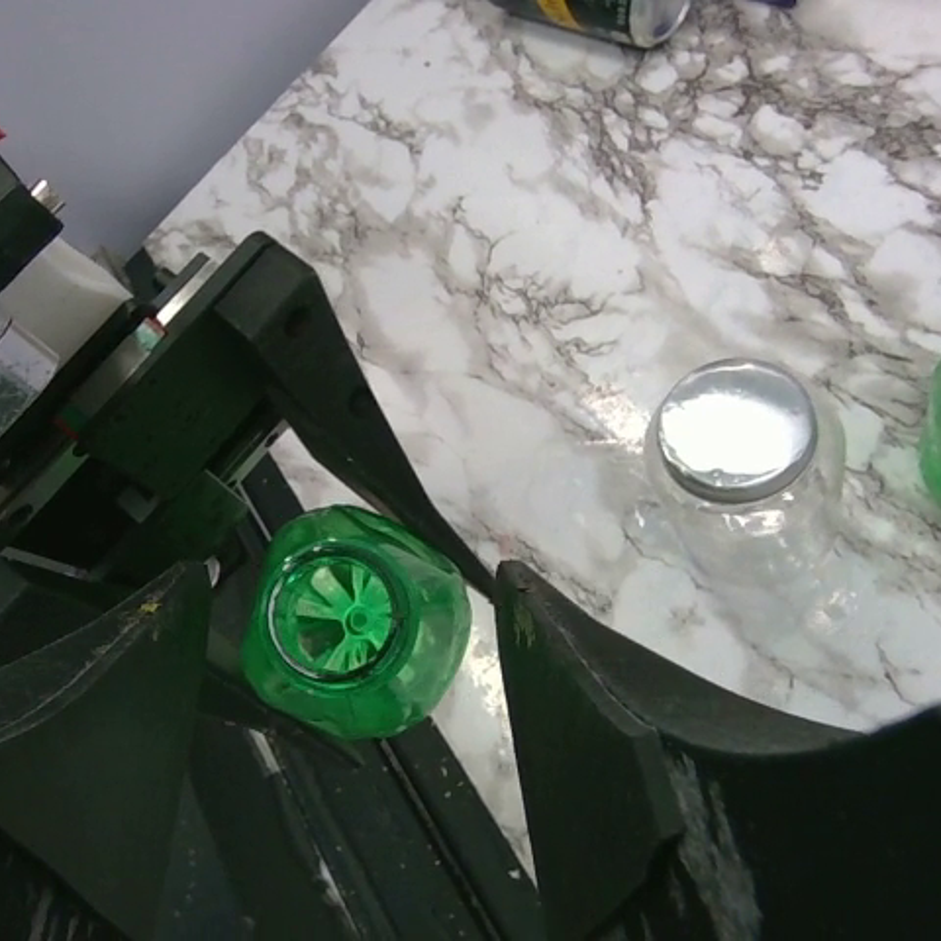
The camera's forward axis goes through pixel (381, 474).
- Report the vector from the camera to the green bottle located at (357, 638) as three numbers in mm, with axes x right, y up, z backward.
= (-5, -38, -178)
